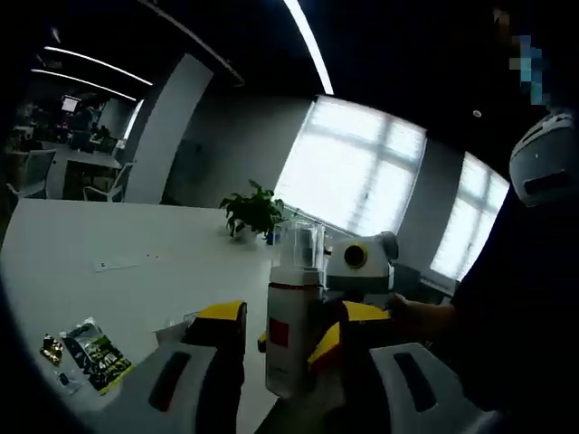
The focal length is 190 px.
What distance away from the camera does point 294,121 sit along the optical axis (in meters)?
2.678

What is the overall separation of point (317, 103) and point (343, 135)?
0.693 metres

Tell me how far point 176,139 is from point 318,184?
93.67 inches

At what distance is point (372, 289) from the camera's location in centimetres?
18.2

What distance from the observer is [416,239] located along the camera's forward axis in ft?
6.937

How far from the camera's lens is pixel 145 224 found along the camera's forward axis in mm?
735

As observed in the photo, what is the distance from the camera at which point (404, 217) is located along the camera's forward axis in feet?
7.132

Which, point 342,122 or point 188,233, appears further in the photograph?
point 342,122

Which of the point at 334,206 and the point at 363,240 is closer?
the point at 363,240

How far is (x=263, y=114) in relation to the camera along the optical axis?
9.302 ft

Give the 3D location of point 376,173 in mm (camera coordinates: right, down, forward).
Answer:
(1111, -580, 2333)

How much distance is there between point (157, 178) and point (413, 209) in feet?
12.470

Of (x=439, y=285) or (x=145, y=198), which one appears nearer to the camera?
(x=439, y=285)

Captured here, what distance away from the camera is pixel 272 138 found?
277.8cm

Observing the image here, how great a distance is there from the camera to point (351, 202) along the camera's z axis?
2450mm

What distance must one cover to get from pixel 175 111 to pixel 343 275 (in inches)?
126.64

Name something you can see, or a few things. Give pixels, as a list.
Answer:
- table [109,249]

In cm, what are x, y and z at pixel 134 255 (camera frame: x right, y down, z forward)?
(-56.2, 13.7, 49.4)
